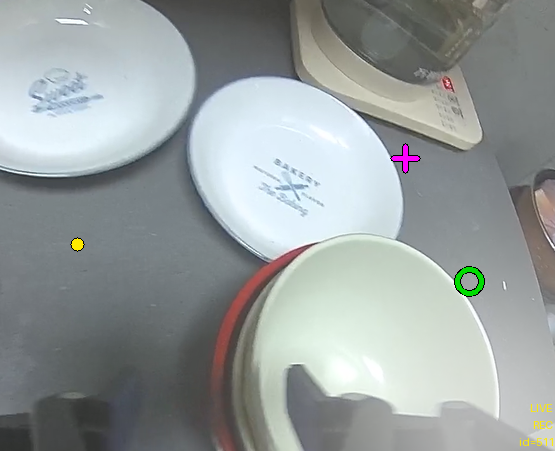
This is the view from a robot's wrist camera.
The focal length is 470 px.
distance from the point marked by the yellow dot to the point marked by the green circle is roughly 33 cm
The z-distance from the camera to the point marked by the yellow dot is 28 cm.
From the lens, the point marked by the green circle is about 41 cm away.
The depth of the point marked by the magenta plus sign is 45 cm.
